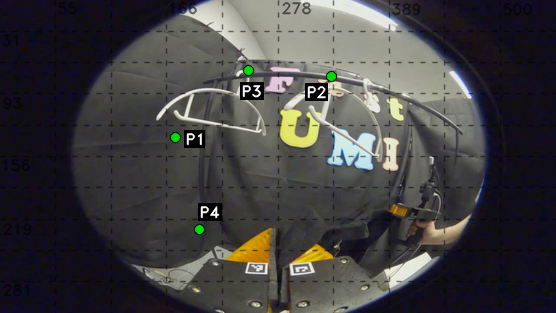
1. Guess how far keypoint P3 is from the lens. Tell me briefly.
I'd say 1072 mm.
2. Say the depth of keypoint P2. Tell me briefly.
That's 260 mm.
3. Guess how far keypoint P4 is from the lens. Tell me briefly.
Roughly 894 mm.
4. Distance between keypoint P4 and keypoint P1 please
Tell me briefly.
About 870 mm.
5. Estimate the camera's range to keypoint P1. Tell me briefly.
Approximately 657 mm.
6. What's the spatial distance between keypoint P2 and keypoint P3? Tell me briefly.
Close to 1160 mm.
